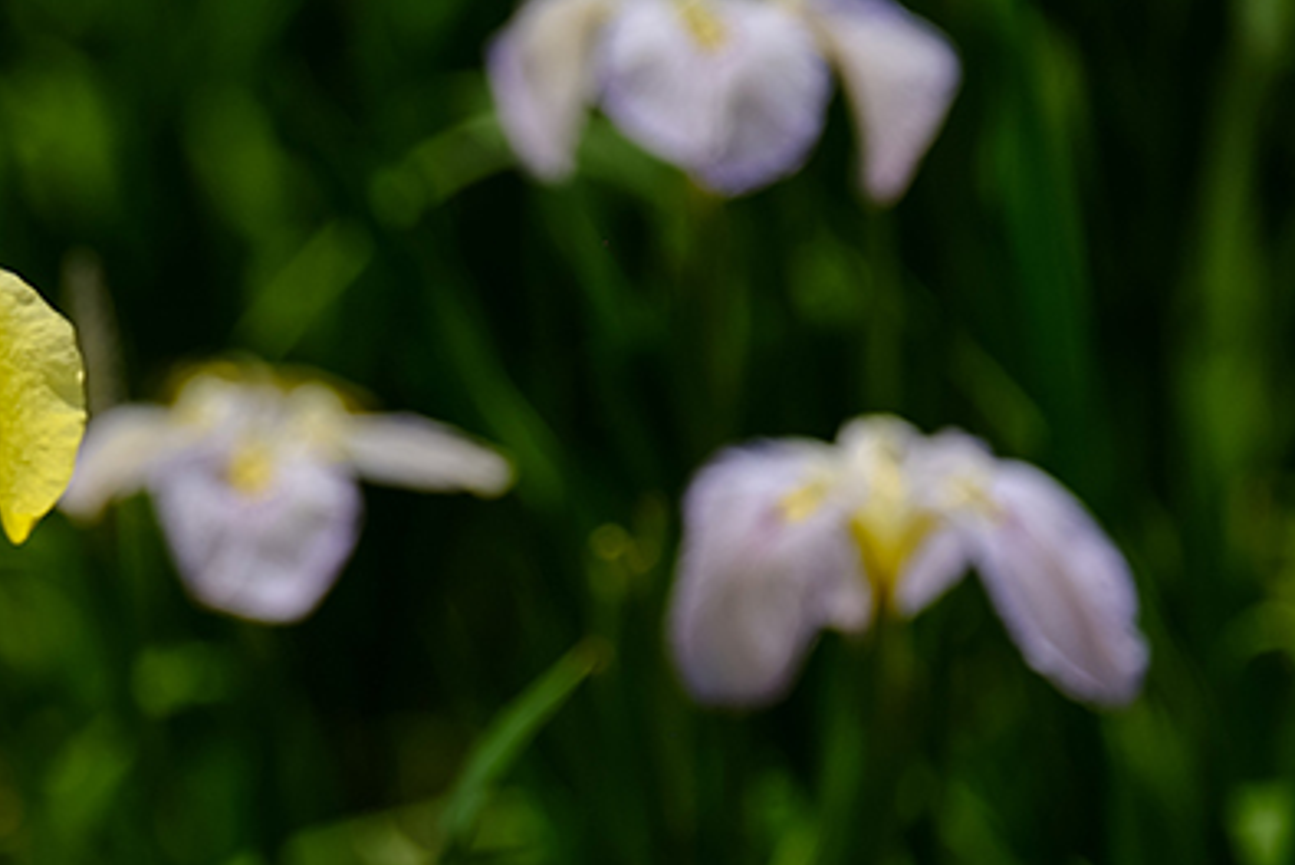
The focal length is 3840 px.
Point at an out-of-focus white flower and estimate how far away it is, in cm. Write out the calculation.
Location: (892, 560)
Opposite edges: (685, 550), (1132, 573)
Span in the image = √((1132 − 685)² + (573 − 550)²) = 448 px
True span ≈ 11.4 cm
Depth = focal length × true span / span in the image = 3840 × 11.4 / 448 = 97.7 cm
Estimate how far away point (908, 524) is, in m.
0.975
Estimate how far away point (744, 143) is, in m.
1.007
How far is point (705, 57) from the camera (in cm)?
103.8
